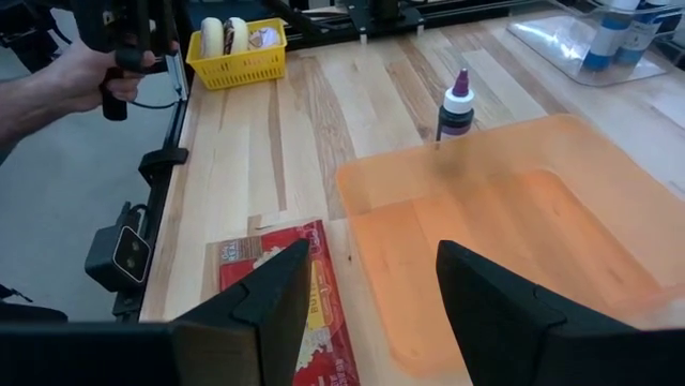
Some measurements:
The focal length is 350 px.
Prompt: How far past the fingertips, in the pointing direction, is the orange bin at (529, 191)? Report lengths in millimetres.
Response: 255 millimetres

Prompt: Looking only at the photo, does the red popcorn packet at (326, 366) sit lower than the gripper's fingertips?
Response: yes

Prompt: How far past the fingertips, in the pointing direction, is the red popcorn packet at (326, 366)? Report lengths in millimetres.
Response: 101 millimetres

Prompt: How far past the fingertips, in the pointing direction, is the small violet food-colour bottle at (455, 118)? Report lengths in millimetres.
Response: 256 millimetres

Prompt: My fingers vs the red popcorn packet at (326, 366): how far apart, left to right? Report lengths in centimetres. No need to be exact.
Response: 2 centimetres left

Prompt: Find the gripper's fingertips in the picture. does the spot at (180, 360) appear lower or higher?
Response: lower

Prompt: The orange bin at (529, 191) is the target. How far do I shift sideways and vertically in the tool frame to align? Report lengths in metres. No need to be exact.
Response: 0.19 metres right, then 0.07 metres down

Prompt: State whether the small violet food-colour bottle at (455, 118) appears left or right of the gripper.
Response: right

